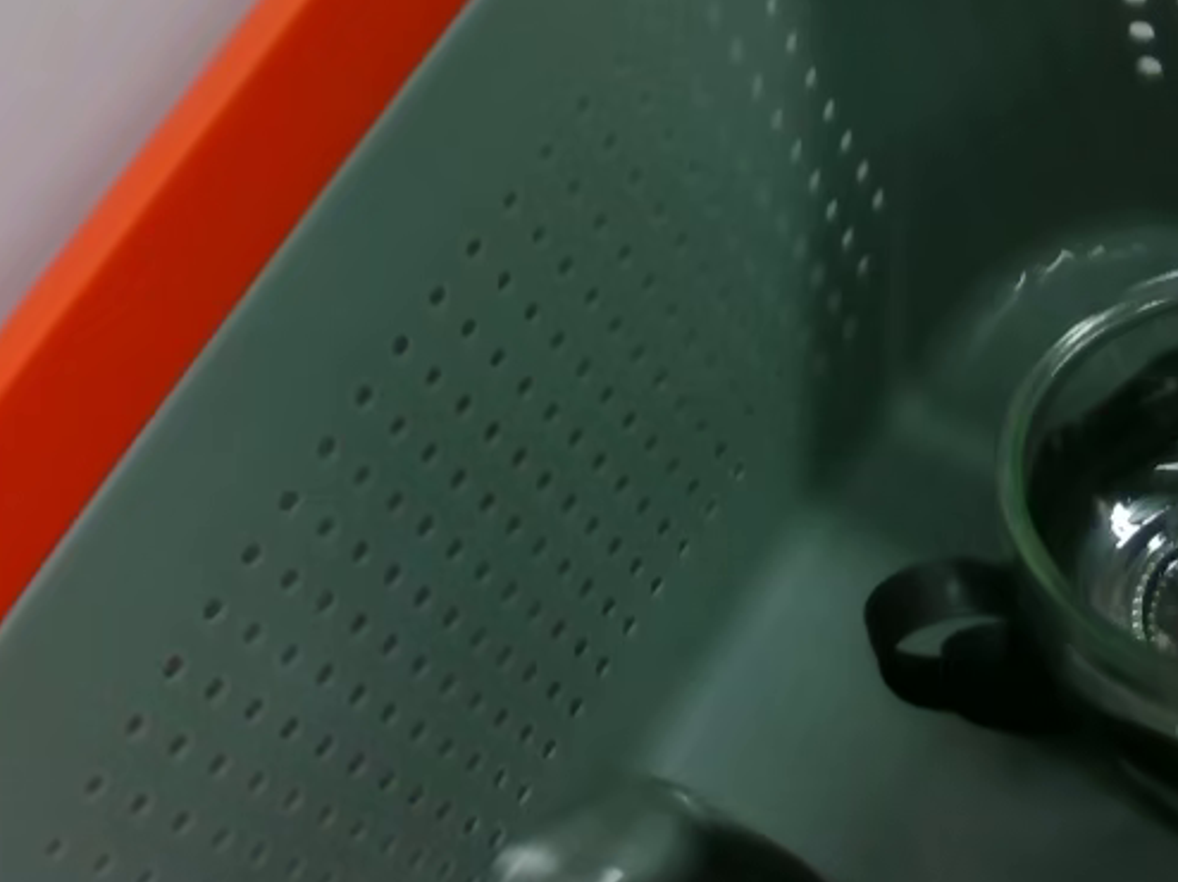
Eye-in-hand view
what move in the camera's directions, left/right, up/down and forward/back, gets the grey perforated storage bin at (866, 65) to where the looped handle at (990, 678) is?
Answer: 0.013 metres right, then 0.112 metres down, then 0.035 metres back
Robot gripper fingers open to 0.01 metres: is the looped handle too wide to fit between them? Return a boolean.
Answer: True
